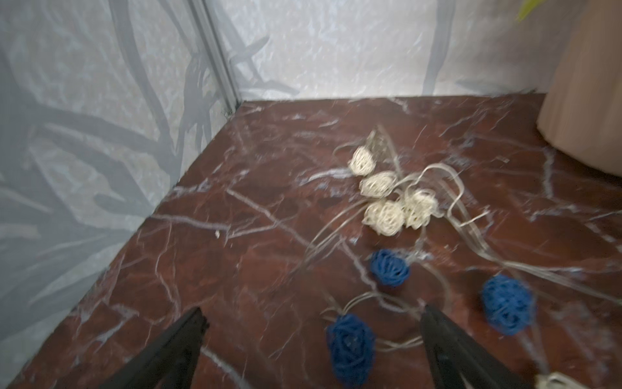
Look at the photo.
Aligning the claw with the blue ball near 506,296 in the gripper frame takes 12.2 centimeters to the right and 2.6 centimeters down.
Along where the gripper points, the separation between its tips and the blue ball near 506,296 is 3.1 centimeters.
